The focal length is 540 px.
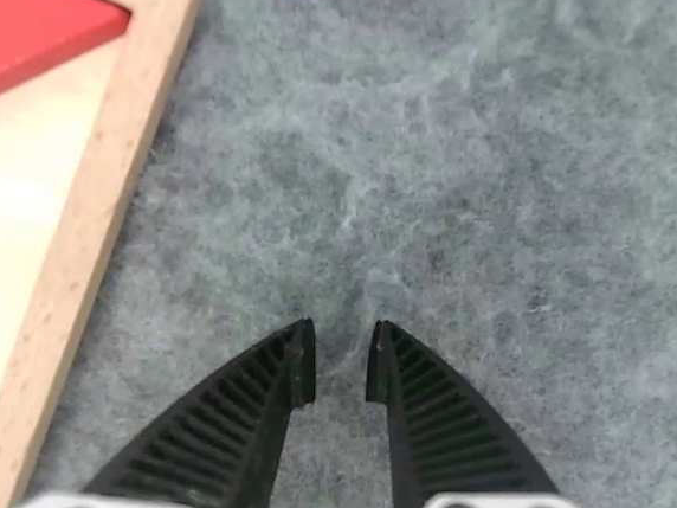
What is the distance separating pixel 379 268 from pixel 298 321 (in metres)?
0.022

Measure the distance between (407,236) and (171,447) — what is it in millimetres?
68

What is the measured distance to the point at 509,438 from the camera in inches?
3.47

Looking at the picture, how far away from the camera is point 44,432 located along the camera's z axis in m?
0.115

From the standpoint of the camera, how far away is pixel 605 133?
0.429ft

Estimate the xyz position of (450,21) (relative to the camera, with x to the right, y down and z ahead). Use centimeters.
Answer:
(2.6, -5.3, 12.3)

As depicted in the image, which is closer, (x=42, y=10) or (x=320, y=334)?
(x=42, y=10)

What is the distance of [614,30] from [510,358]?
0.269 ft

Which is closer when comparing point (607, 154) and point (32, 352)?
point (32, 352)

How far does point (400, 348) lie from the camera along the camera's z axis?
0.374 ft

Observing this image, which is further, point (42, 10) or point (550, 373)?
point (550, 373)

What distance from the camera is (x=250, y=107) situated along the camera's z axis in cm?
12.0

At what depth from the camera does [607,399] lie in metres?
0.137

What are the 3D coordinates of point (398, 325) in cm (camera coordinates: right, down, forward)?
(1.4, 1.7, 12.8)

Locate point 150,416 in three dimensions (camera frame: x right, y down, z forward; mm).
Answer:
(-43, 37, 123)

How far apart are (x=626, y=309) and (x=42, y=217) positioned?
138mm

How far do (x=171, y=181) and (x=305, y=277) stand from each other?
0.037 meters

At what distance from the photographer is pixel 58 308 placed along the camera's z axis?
0.110m

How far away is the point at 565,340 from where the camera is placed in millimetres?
134

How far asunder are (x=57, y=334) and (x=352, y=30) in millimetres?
91

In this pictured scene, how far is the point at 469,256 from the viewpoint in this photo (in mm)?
129
